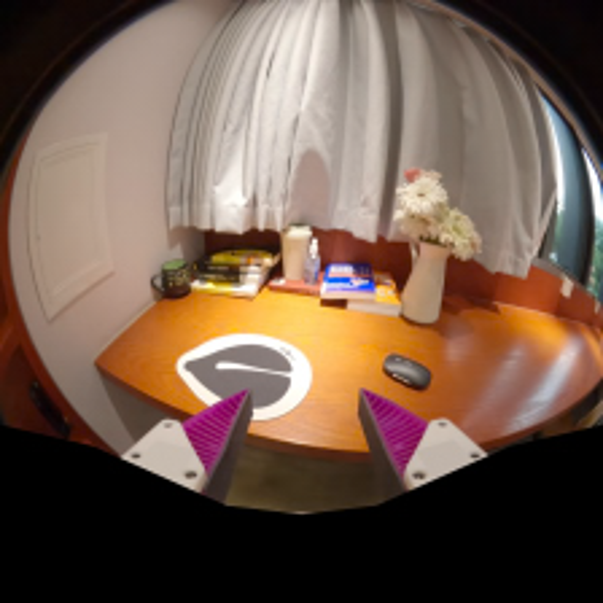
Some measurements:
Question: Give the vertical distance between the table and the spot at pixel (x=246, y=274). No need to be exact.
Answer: 5 cm.

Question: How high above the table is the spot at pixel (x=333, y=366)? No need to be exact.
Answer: 0 cm.

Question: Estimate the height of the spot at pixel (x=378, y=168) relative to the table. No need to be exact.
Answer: 37 cm.

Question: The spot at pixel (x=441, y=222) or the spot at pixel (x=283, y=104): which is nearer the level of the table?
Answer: The spot at pixel (x=441, y=222).

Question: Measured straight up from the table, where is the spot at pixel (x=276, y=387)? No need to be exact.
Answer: 0 cm.

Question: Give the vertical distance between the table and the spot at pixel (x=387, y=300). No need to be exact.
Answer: 4 cm.

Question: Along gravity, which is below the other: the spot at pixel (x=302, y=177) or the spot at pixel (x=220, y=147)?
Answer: The spot at pixel (x=302, y=177).

